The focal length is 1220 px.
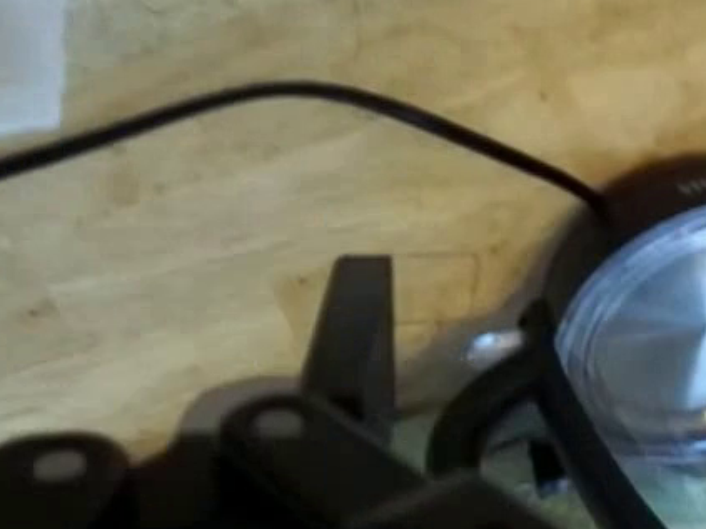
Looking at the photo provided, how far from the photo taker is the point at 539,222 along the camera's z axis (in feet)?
1.842

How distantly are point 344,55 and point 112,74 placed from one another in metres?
0.090

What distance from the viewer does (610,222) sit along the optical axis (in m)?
0.533

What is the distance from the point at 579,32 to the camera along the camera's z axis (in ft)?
1.639

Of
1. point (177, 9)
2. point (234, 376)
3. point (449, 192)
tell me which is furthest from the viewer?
point (234, 376)

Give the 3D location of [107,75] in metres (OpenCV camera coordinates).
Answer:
(-0.094, -0.074, 0.486)

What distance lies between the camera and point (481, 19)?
0.489 m

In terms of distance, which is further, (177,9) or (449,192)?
(449,192)

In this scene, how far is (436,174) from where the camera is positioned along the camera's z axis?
21.11 inches

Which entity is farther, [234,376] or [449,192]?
[234,376]

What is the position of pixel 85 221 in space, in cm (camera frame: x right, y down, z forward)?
(-11.0, -1.9, 52.8)

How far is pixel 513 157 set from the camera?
0.533 metres

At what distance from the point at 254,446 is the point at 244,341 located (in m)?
0.471

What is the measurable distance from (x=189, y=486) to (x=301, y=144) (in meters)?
0.406

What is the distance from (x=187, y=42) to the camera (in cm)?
48.0

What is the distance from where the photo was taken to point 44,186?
0.515m

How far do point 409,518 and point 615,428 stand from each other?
472 millimetres
